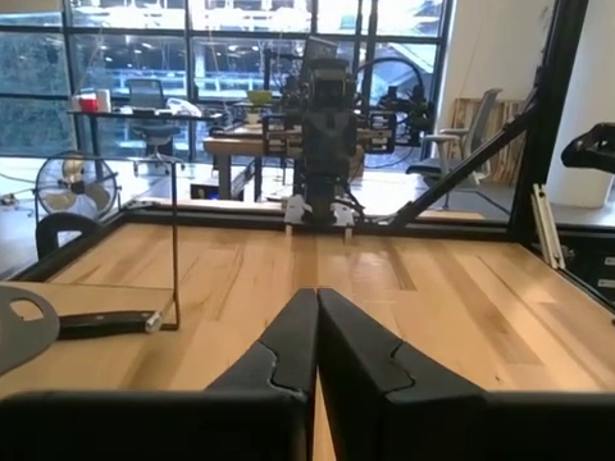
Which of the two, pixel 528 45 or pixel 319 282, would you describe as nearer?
pixel 319 282

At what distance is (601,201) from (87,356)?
5.761 meters

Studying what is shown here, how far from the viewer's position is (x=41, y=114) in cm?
424.3

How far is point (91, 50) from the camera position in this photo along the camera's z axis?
4064mm

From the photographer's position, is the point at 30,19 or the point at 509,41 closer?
the point at 30,19

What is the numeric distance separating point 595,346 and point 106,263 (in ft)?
2.078

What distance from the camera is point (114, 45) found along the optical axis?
13.287 ft

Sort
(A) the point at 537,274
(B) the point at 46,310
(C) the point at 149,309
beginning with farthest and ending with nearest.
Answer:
(A) the point at 537,274 → (C) the point at 149,309 → (B) the point at 46,310

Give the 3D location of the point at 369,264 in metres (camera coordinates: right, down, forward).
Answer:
(0.096, 0.053, 0.656)

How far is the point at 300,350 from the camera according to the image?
70mm

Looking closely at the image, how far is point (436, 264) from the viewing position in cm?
67.2

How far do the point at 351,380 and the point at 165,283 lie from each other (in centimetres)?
51.9

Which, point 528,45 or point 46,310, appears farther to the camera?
point 528,45

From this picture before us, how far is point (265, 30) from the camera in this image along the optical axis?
4.011 m

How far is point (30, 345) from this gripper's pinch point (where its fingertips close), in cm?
17.1

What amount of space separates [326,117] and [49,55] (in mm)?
4697

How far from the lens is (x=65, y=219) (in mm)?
663

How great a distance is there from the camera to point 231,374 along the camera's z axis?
62 mm

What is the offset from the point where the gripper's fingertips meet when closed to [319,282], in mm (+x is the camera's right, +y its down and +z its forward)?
(12, 52, 474)

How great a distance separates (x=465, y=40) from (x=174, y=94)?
10.538 feet

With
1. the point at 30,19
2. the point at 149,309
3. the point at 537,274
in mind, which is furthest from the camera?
the point at 30,19

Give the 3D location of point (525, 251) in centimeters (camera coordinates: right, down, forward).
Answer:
(38.3, 3.7, 75.0)

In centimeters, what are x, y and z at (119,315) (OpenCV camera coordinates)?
(-16.7, 7.6, 35.7)

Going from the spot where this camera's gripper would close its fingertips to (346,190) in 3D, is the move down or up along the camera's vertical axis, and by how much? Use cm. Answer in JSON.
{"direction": "up", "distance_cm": 9.3}

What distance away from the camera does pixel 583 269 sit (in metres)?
0.805

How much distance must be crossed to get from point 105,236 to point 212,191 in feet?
6.930

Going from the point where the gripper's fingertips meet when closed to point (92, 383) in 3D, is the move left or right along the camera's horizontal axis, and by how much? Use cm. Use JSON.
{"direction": "left", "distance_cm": 16.1}
